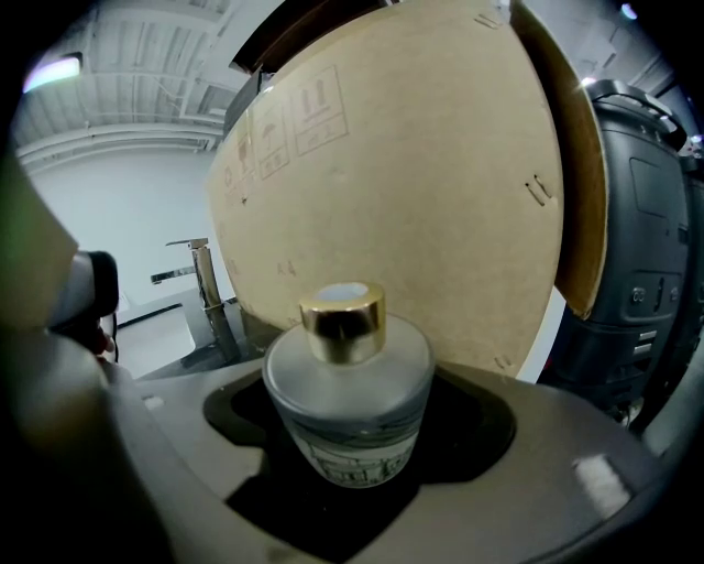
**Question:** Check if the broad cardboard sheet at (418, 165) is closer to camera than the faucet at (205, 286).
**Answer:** yes

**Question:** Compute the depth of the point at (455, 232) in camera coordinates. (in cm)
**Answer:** 9.1 centimetres

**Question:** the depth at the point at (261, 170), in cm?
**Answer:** 14.4 centimetres

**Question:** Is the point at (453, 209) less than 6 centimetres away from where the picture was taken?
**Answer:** no

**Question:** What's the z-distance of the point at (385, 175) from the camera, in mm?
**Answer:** 97 millimetres

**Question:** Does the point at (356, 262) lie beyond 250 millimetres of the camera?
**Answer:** no

